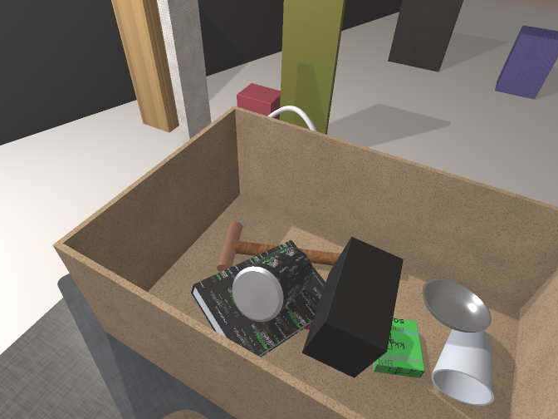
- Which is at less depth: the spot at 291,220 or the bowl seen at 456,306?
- the bowl seen at 456,306
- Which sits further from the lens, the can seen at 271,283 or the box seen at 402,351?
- the box
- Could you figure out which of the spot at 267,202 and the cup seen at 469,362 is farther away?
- the spot at 267,202
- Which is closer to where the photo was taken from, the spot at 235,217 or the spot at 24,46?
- the spot at 235,217
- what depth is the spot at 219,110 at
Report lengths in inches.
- approx. 110.8 inches
